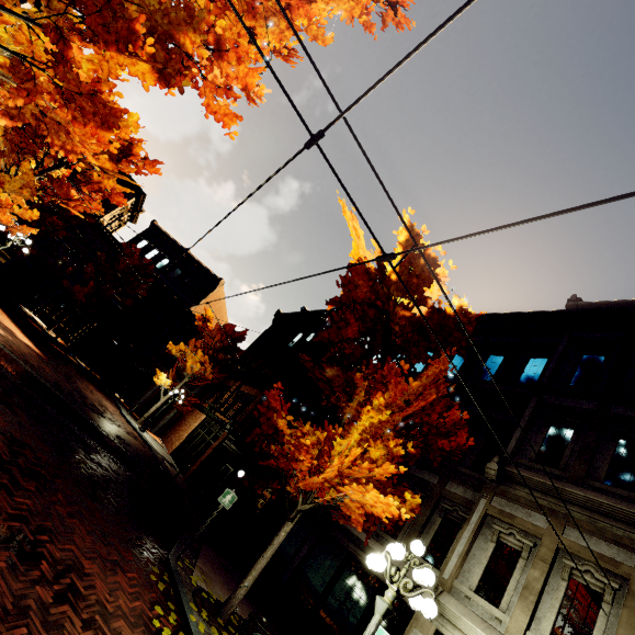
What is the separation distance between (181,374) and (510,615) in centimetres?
2887

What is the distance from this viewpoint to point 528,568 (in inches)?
318

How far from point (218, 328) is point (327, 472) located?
2130 cm

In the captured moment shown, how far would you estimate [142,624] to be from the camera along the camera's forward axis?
5.65m

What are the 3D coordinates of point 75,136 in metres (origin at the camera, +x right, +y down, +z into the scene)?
(-5.80, -4.31, 8.44)

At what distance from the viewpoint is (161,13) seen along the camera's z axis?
6235 mm

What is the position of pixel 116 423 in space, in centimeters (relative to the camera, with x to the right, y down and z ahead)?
(-1116, 596, 1931)

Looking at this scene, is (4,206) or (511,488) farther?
(4,206)

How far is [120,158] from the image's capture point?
1552 centimetres

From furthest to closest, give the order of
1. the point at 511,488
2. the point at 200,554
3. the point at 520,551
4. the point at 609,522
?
the point at 200,554
the point at 511,488
the point at 520,551
the point at 609,522

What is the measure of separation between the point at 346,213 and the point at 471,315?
14.7ft

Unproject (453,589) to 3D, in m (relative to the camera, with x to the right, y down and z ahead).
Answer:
(3.37, 6.76, 8.59)

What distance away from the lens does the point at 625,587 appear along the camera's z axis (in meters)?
6.95

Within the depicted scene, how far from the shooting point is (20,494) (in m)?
6.01

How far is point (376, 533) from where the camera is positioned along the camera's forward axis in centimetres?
1127

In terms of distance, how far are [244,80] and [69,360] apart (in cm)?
2642

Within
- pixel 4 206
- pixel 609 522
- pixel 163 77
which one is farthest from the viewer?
pixel 4 206

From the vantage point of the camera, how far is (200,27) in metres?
6.41

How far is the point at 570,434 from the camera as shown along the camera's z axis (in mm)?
9924

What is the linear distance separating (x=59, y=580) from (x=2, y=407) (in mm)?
5672

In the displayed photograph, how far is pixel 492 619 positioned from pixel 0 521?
31.8 feet

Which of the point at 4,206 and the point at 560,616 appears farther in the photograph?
the point at 4,206

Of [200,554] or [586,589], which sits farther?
[200,554]
